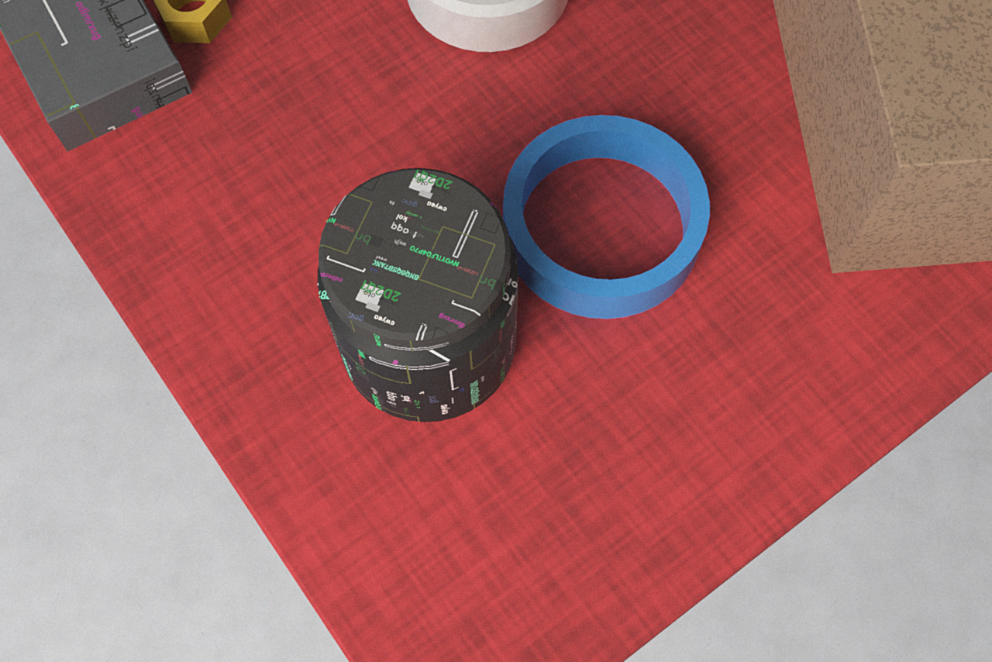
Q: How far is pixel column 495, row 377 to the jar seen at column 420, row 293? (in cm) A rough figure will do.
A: They're about 8cm apart.
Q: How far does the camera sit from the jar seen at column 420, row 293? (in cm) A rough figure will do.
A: 41cm or so.
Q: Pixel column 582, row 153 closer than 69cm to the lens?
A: Yes.
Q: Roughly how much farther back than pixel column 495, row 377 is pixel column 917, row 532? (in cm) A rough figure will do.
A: Roughly 86cm.
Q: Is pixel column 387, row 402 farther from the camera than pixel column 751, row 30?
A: No.
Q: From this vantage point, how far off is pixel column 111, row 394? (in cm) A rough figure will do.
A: Its depth is about 141cm.
